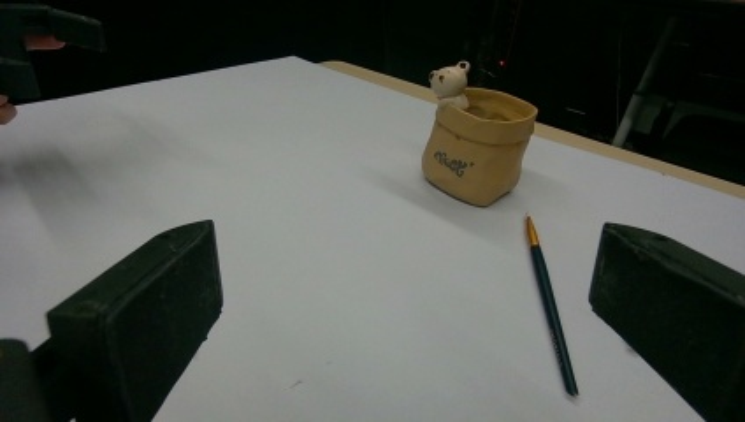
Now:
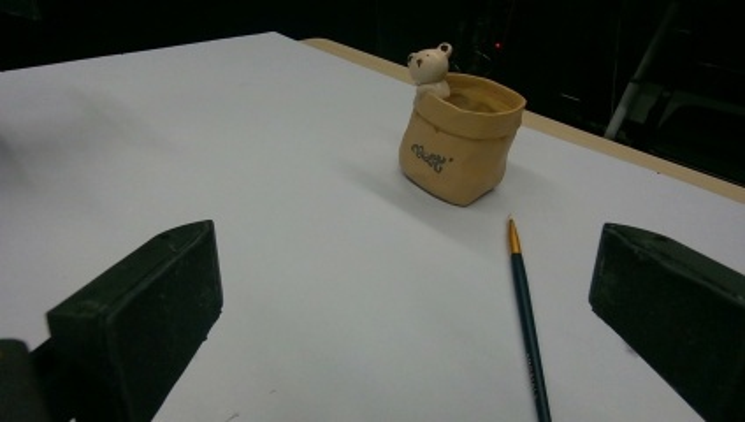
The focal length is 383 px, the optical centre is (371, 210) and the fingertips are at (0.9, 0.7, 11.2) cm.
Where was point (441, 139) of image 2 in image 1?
[462, 146]
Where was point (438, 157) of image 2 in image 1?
[459, 162]
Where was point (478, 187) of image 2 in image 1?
[497, 188]
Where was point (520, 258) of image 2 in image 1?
[539, 250]
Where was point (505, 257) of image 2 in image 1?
[524, 250]
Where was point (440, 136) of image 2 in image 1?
[461, 143]
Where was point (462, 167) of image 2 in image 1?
[482, 171]
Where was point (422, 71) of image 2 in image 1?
[444, 86]
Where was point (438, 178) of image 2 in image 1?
[459, 181]
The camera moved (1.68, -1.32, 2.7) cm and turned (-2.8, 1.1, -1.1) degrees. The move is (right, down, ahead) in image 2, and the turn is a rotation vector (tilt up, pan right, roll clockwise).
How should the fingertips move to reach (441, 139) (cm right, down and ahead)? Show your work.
Same point in image 1: (462, 146)
Lens distortion: small
With the camera's turn undone = (462, 146) rotated by (2.8, -1.1, 1.1) degrees = (456, 129)
Disparity in x = 456 - 441 = 15 px
Pixels from centre = 456 - 371 = 85 px
Depth = (focal length × move right - pixels from centre × move ahead) / disparity = (383 × 1.68 - 85 × 2.7) / 15 = (643.44 - 229.5) / 15 = 413.94 / 15 = 27.6 cm
Right of the camera = (x - centre x) × depth / focal length = (441 - 371) × 27.6 / 383 = 5.0 cm
Down from the camera = (y - centre y) × depth / focal length = (139 - 210) × 27.6 / 383 = -5.1 cm
Offset = (right, down, depth) - fingertips = (5.0, -5.1, 27.6) - (0.9, 0.7, 11.2) = (4.1, -5.8, 16.4) cm
Between the fingers? no
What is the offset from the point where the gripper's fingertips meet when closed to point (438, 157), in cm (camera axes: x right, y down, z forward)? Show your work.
Same point in image 1: (459, 162)
Lens distortion: small
With the camera's turn undone = (459, 162) rotated by (2.8, -1.1, 1.1) degrees = (453, 145)
Disparity in x = 453 - 438 = 15 px
Pixels from centre = 453 - 371 = 82 px
Depth = (focal length × move right - pixels from centre × move ahead) / disparity = (383 × 1.68 - 82 × 2.7) / 15 = (643.44 - 221.4) / 15 = 422.04 / 15 = 28.1 cm
Right of the camera = (x - centre x) × depth / focal length = (438 - 371) × 28.1 / 383 = 4.9 cm
Down from the camera = (y - centre y) × depth / focal length = (157 - 210) × 28.1 / 383 = -3.9 cm
Offset = (right, down, depth) - fingertips = (4.9, -3.9, 28.1) - (0.9, 0.7, 11.2) = (4.0, -4.6, 16.9) cm
Between the fingers? no
